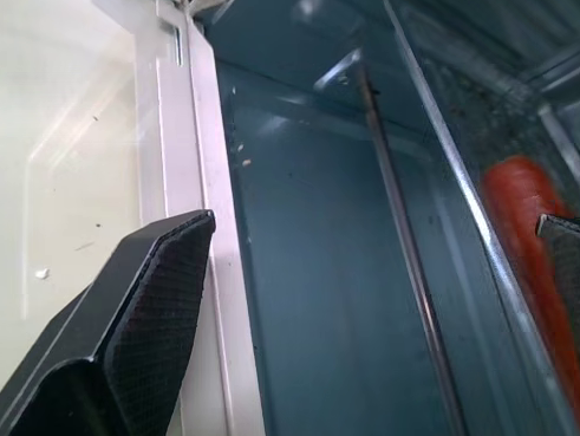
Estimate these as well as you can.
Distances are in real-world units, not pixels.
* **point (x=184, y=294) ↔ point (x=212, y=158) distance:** 2.6 in.
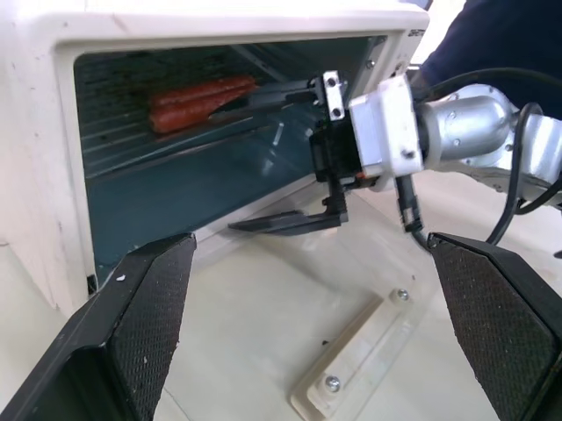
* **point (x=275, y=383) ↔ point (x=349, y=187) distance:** 5.7 in.
